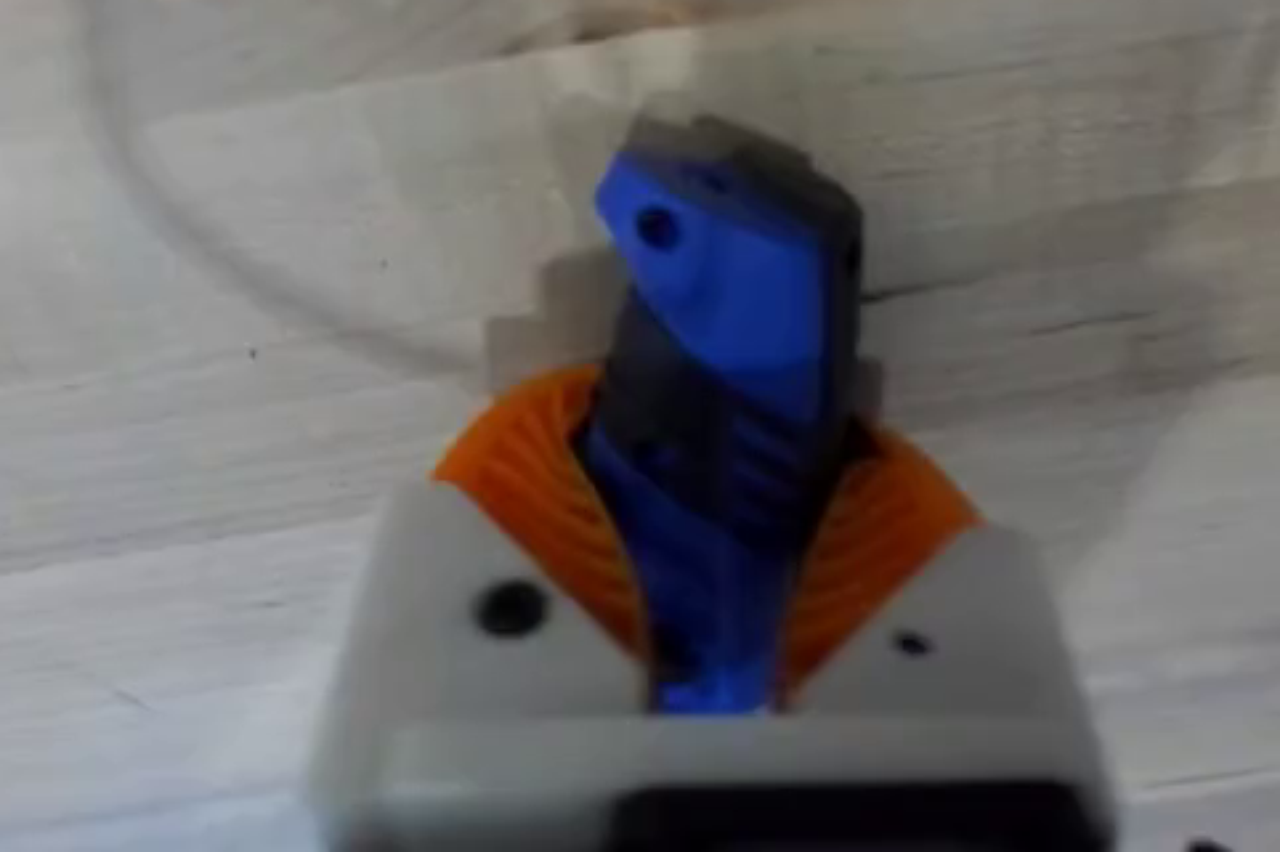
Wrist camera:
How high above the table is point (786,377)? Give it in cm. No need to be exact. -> 5
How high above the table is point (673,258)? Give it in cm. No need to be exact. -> 4
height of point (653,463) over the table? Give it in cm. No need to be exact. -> 5
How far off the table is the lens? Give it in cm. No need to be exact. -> 17
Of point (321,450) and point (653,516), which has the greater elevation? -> point (653,516)
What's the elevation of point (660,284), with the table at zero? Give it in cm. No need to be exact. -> 4
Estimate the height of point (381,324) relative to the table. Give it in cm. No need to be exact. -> 0
